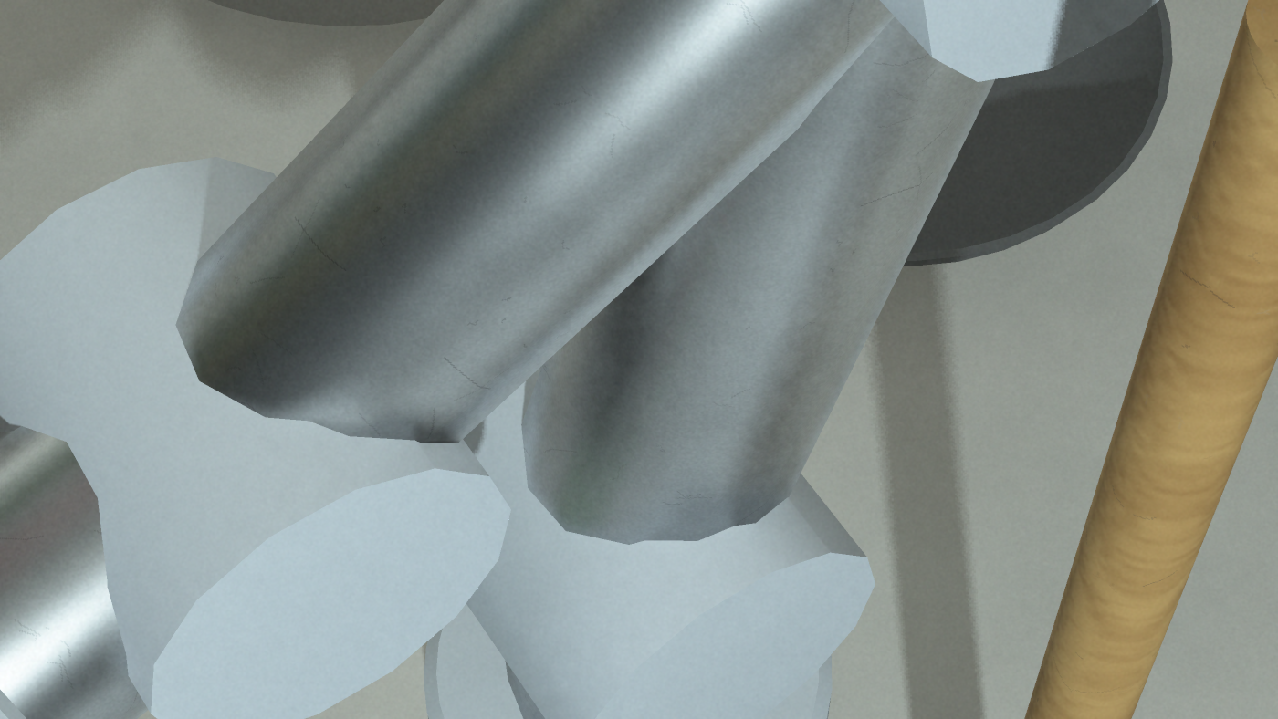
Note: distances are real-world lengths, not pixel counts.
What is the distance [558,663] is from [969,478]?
22.5 cm

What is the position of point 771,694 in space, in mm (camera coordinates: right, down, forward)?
(35, 88, 645)

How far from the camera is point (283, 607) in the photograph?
1.716ft

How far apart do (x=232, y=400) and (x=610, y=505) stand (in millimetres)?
106

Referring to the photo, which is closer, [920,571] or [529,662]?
[529,662]

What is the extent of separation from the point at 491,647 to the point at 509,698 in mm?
17

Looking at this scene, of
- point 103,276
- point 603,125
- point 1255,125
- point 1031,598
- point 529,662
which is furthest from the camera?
point 1031,598

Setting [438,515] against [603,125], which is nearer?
[603,125]

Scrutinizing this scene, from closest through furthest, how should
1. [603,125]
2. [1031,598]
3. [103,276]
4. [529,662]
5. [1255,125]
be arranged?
[1255,125]
[603,125]
[103,276]
[529,662]
[1031,598]

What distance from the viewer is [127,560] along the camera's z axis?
1.686ft

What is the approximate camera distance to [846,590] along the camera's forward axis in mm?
619

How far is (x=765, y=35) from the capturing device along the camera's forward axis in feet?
1.50

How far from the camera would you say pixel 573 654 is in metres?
0.59

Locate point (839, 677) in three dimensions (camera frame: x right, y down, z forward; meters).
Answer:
(0.061, 0.096, 0.742)

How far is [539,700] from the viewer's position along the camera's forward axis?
60.7 centimetres

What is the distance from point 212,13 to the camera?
0.88m

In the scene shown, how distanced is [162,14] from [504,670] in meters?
0.30

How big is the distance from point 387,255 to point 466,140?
0.03m

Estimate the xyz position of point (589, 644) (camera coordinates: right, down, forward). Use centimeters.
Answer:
(-1.2, 6.8, 58.6)

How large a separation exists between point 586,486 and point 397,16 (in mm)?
321

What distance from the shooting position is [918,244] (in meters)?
0.80

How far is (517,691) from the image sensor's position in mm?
689

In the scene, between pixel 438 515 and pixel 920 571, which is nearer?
pixel 438 515
